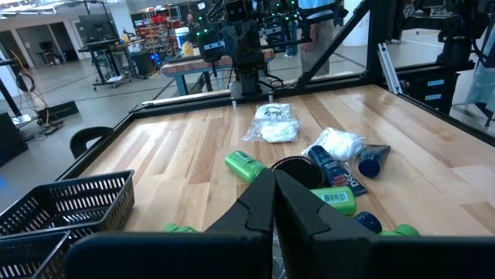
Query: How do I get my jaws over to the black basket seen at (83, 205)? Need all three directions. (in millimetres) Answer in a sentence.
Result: For the jaws to reach the black basket seen at (83, 205), they need to travel 270 millimeters to the left, 170 millimeters down and 233 millimeters forward.
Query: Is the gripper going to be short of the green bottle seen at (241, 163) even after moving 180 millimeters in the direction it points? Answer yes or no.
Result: yes
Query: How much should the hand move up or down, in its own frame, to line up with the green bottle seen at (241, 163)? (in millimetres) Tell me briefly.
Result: Shift 115 millimeters down.
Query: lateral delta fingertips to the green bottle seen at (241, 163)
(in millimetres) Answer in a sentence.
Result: With respect to the gripper tips, the lateral displacement of the green bottle seen at (241, 163) is 23 millimeters to the left.
